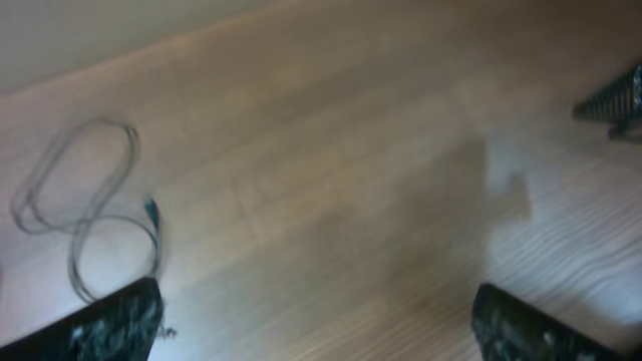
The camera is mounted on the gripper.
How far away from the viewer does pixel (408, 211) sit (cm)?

46.1 cm

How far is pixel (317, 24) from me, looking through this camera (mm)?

550 mm

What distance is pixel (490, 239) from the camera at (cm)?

45.7 cm

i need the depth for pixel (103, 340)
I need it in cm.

7.1 cm

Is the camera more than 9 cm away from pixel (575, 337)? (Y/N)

N

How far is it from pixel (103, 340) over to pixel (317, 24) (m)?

0.568 m

